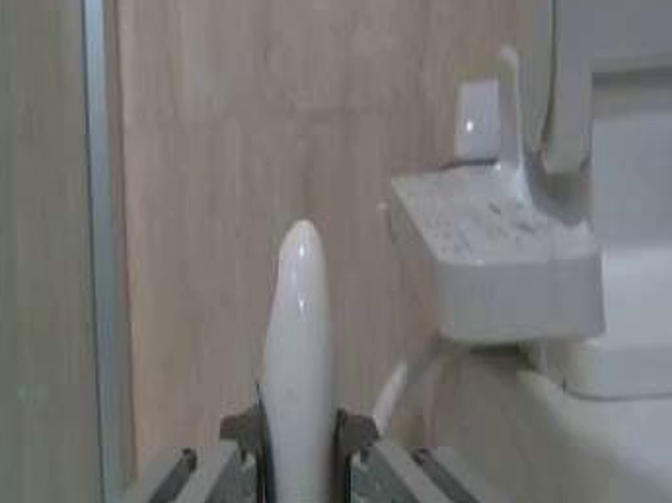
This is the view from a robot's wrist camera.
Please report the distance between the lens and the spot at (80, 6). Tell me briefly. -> The camera is 0.695 m from the spot at (80, 6).
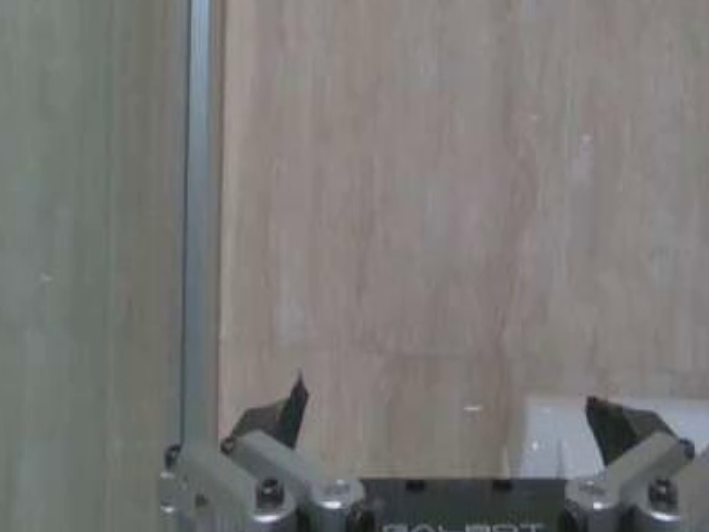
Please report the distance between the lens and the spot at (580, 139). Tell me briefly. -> The camera is 0.667 m from the spot at (580, 139).
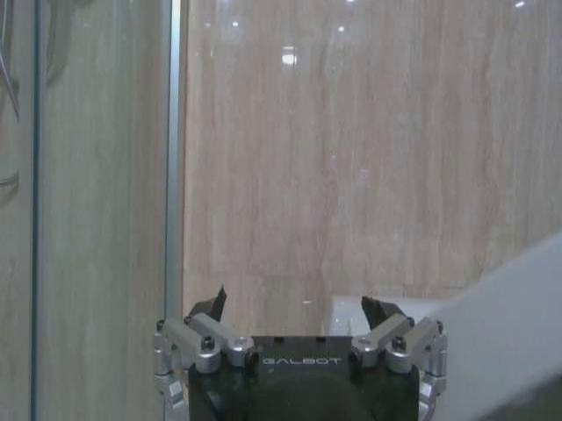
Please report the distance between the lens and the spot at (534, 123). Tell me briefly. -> The camera is 0.667 m from the spot at (534, 123).
